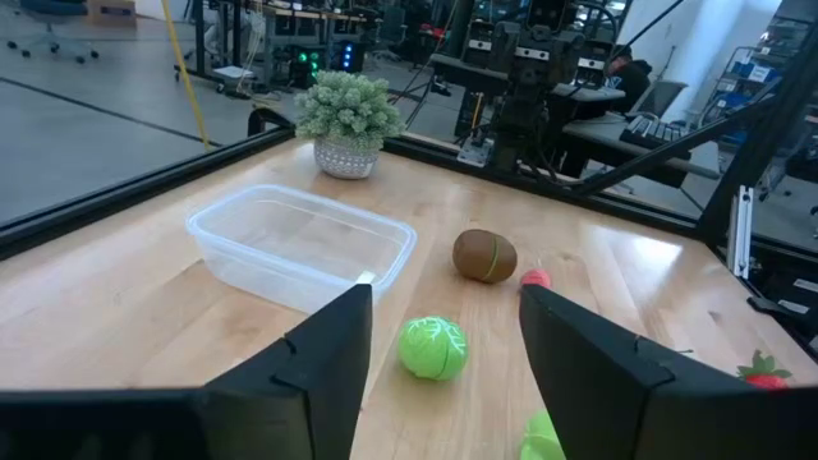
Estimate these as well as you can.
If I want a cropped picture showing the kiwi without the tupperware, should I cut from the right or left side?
left
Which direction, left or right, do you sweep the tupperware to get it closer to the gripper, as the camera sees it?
right
